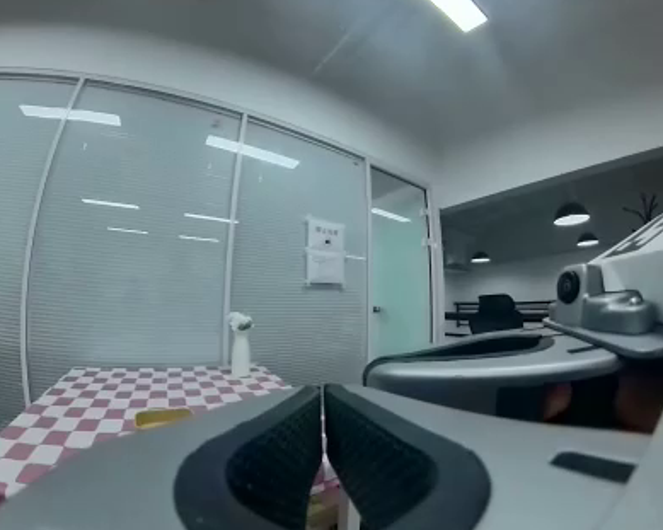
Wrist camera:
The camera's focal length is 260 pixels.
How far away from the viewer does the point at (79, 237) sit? About 96.7 cm.
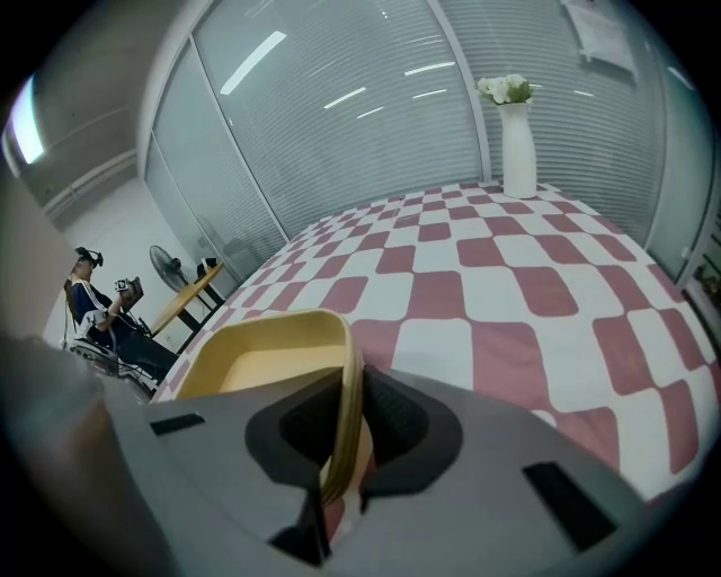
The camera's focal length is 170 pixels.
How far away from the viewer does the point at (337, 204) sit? About 78.0 cm.
